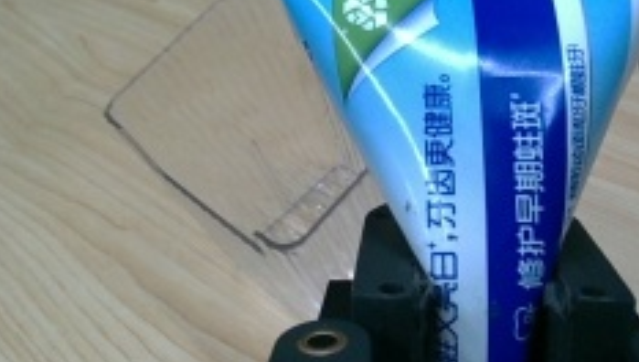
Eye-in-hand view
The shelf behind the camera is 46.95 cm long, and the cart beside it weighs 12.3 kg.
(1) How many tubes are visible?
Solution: There is one tube visible.
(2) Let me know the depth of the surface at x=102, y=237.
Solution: 347 millimetres.
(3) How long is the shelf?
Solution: The shelf is 46.95 cm long.
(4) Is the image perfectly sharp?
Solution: No, the image looks somewhat soft and grainy.
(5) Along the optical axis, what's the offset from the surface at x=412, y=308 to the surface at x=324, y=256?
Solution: 105 millimetres.
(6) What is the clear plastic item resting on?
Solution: It is resting on a light wood-grain surface.
